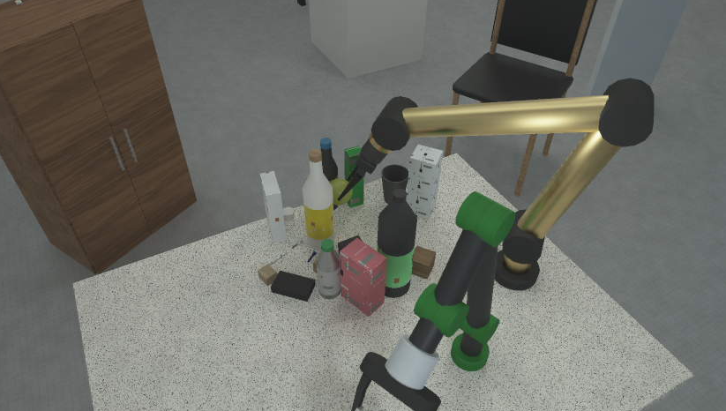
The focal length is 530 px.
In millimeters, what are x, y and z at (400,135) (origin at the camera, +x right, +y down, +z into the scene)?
(87, -161, 1223)

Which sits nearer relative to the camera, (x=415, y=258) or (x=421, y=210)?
(x=415, y=258)

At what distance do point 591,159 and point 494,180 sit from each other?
1.57m

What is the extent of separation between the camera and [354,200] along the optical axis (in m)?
1.55

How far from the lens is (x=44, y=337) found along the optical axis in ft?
6.36

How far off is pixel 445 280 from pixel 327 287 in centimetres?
49.3

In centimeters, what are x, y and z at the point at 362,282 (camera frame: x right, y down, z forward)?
(-0.2, 17.7, 121.9)

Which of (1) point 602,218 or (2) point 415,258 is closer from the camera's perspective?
(2) point 415,258

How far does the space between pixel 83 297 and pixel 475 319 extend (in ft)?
3.13

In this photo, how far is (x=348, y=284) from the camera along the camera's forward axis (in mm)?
1269

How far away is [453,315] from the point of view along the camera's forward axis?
33.48 inches

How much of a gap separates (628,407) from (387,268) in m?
0.59

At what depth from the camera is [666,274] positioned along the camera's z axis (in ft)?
7.16

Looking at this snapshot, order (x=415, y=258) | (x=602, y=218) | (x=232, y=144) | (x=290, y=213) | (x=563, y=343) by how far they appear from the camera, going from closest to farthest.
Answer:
(x=563, y=343) → (x=415, y=258) → (x=290, y=213) → (x=602, y=218) → (x=232, y=144)

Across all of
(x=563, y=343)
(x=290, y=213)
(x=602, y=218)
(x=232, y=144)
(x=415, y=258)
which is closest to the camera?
(x=563, y=343)

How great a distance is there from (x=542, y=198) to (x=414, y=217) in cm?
28.8

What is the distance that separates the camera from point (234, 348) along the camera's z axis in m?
1.22

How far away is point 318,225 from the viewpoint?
137.6 centimetres

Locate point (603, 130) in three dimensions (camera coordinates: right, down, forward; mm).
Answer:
(450, -139, 991)

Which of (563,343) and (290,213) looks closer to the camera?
(563,343)

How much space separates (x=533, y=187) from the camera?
2.57 meters

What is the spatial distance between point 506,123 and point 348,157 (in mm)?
484

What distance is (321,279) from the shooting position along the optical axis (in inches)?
50.24
